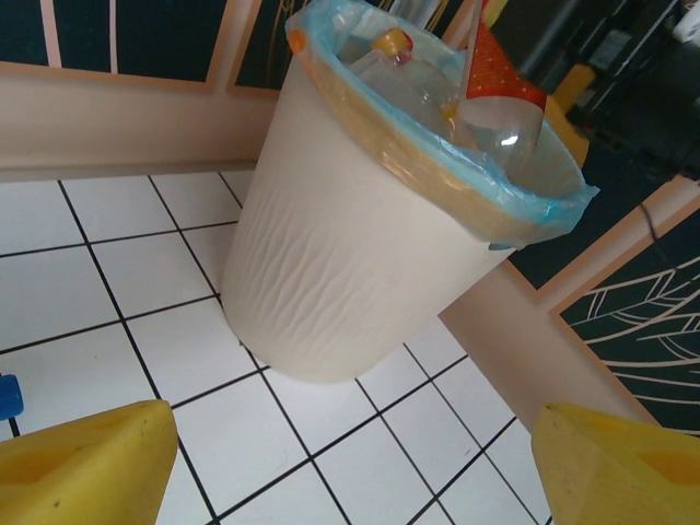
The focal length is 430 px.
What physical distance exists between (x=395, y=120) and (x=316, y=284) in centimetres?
15.5

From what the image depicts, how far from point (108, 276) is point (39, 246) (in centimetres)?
6.9

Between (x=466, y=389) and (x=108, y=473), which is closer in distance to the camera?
(x=108, y=473)

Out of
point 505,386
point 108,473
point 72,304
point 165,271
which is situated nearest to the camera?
point 108,473

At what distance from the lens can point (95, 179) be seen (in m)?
0.507

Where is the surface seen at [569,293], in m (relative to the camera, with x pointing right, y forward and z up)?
(0.291, 0.566, -0.038)

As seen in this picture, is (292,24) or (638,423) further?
(292,24)

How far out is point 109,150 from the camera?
0.536 m

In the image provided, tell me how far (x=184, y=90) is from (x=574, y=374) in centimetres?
62.9

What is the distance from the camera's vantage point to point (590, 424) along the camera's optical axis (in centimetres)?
7.8

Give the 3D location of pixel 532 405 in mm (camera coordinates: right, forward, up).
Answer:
(269, 627, -205)

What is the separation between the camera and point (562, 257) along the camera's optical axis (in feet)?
1.851

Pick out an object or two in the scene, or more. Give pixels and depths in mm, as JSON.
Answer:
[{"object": "bin", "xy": [350, 252], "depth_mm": 320}, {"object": "worktop", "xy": [111, 284], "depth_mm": 431}]

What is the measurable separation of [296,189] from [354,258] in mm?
67

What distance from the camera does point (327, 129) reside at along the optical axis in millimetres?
278

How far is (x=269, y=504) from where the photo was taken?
36.7 cm

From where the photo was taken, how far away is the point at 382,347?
1.407 feet

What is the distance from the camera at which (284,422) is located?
0.422 m
